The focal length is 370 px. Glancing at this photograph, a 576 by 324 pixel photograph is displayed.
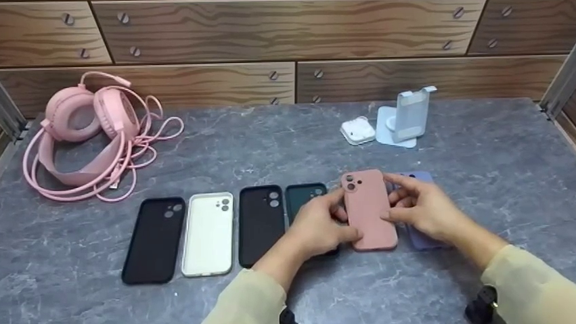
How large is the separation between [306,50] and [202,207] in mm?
364

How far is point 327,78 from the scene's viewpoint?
779mm

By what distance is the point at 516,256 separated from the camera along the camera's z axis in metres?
0.435

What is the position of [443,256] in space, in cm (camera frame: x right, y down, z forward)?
(24.4, 14.8, 56.7)

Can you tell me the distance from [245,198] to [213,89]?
0.896 ft

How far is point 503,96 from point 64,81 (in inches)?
37.03

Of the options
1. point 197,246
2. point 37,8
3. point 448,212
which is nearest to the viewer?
point 448,212

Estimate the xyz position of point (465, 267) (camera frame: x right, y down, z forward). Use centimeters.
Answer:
(27.3, 16.4, 55.4)

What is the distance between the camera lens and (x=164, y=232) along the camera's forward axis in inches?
23.33

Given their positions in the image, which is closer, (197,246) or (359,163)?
(197,246)

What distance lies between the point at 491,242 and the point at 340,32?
18.02 inches

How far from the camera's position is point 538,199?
64.3 cm

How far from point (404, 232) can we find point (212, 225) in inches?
12.41

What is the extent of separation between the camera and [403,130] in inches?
28.28

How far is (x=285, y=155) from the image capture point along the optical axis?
2.344 feet

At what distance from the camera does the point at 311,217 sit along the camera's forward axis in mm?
524

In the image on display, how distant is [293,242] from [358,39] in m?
0.437

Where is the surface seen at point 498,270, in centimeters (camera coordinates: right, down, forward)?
(25.9, 13.4, 44.1)

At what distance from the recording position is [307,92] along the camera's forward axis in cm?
80.1

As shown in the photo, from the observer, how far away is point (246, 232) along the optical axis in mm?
597

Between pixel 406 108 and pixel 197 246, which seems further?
pixel 406 108

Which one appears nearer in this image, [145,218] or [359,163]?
[145,218]

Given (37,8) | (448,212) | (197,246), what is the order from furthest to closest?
(37,8)
(197,246)
(448,212)
